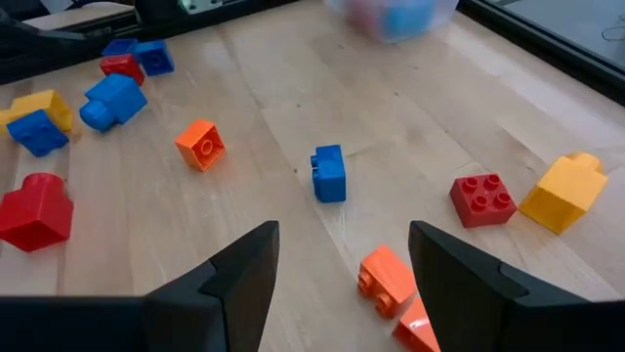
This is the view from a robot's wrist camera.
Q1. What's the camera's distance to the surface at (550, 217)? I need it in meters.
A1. 0.216 m

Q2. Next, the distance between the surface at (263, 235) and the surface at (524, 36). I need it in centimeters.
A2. 40.4 cm

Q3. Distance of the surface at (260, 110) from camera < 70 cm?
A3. Yes

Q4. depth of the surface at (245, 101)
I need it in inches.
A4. 13.3 in

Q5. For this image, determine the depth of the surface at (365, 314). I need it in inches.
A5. 7.8 in

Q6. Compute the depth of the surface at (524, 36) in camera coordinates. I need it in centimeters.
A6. 35.3 cm

